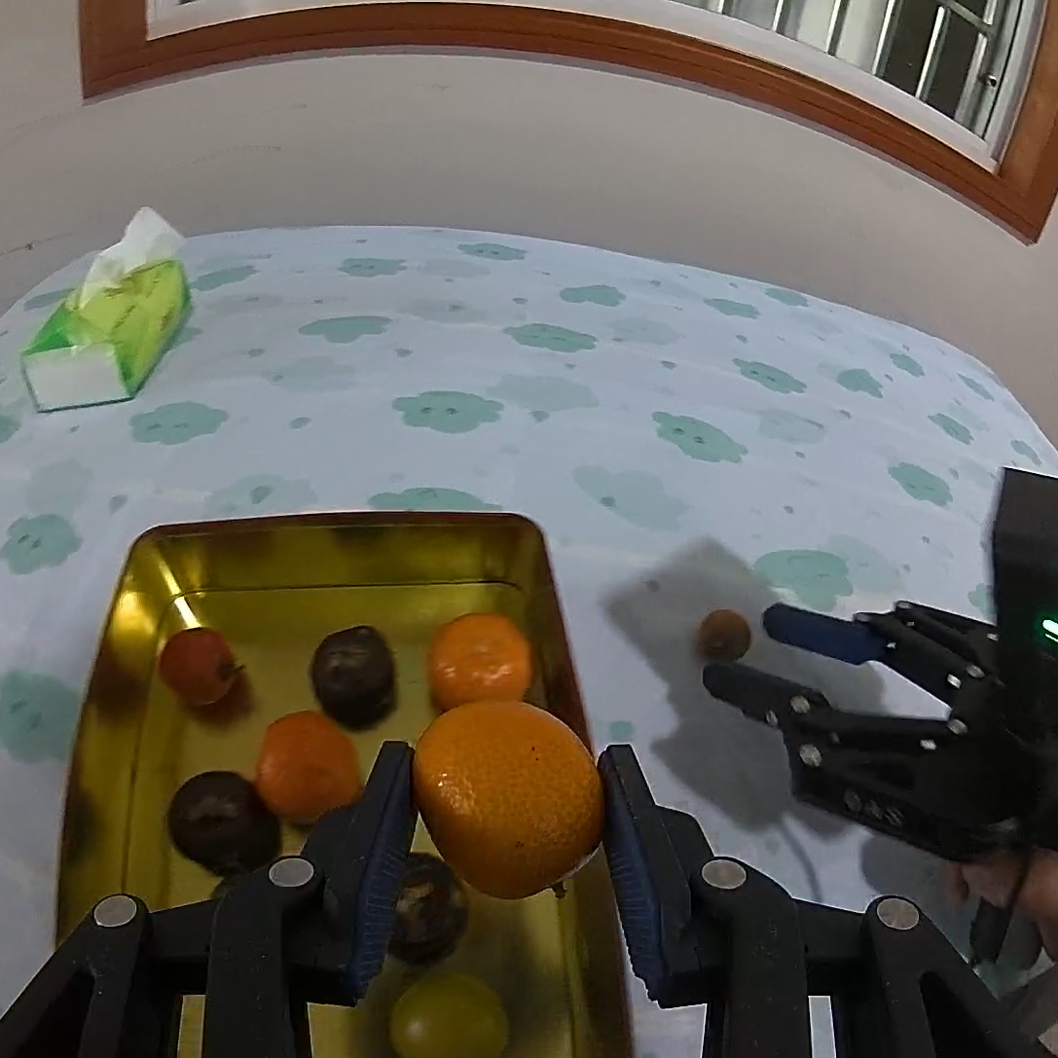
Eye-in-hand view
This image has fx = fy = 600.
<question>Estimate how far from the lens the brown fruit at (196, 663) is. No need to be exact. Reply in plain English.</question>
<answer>About 21 centimeters from the camera.</answer>
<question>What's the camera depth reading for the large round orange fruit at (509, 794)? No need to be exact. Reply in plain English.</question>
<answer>Maybe 10 centimeters.</answer>
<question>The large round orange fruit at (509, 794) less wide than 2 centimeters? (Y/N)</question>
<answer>N</answer>
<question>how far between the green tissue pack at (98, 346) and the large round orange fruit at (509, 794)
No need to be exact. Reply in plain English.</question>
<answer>Estimated: 40 centimeters.</answer>
